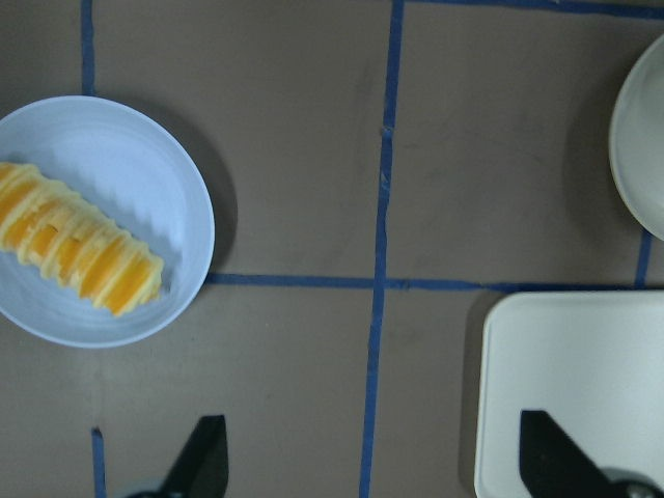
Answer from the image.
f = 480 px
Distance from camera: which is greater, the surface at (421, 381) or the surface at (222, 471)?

the surface at (421, 381)

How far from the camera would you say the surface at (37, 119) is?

37.0 centimeters

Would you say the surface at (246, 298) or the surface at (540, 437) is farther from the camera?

the surface at (246, 298)

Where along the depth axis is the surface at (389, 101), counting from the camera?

39.6 centimeters

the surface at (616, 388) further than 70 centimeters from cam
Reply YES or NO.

NO

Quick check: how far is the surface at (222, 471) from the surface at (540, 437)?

9.0 centimeters

